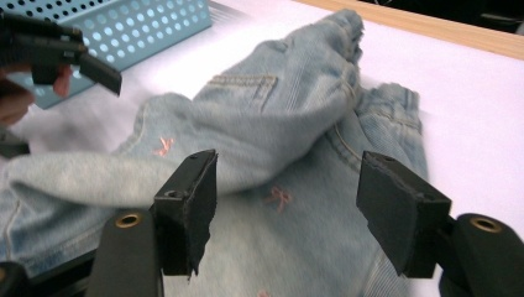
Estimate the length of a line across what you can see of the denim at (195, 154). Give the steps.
Physical span ≈ 27.0 cm
Edge pixels: (26, 156), (423, 152)
Span in pixels = √((423 − 26)² + (156 − 152)²) = 397 px
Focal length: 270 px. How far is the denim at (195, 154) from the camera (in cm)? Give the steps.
Distance from the camera = focal length × physical span ÷ span in pixels = 270 × 27.0 ÷ 397 = 18.4 cm
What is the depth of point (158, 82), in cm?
34.4
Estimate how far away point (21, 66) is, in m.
0.231
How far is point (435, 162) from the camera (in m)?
0.207
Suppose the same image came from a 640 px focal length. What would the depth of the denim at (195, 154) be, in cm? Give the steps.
Distance from the camera = focal length × physical span ÷ span in pixels = 640 × 27.0 ÷ 397 = 43.5 cm
